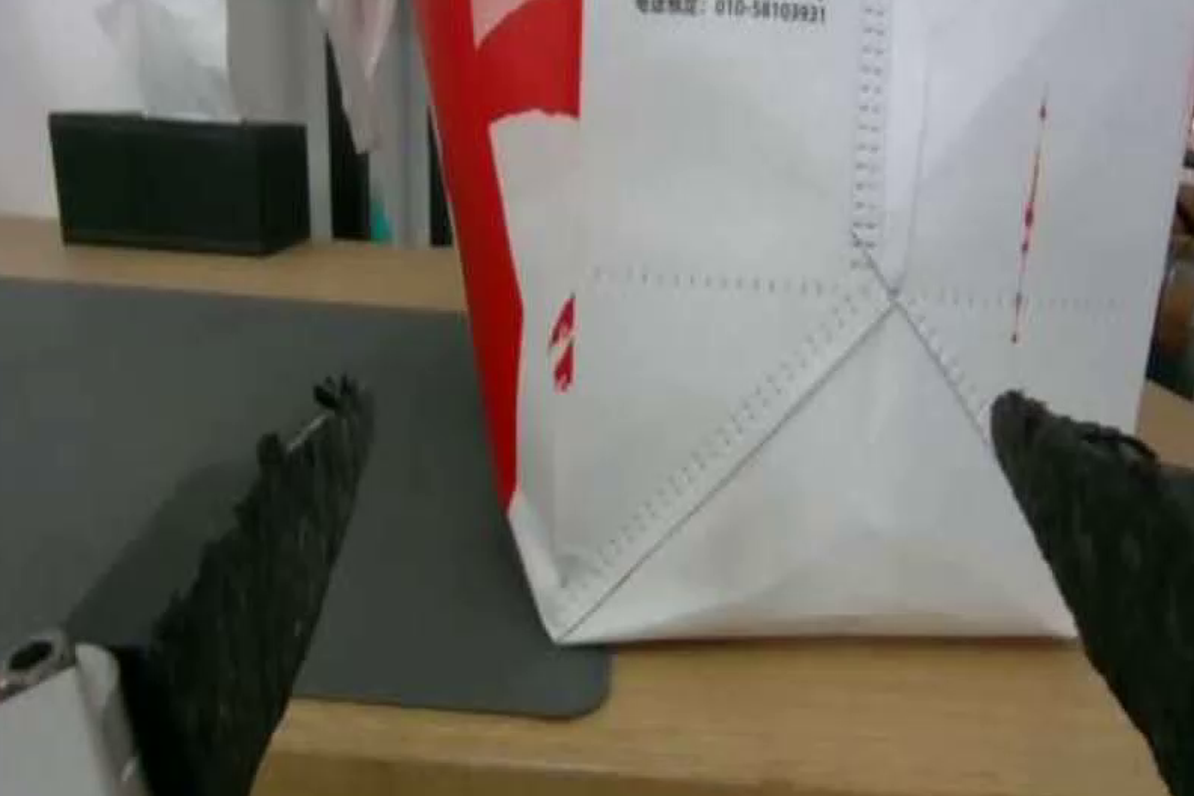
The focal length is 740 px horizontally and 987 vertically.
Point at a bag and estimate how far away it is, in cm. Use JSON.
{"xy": [811, 145], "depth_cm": 21.5}
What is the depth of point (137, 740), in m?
0.079
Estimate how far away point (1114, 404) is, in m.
0.236
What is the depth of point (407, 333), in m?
0.538
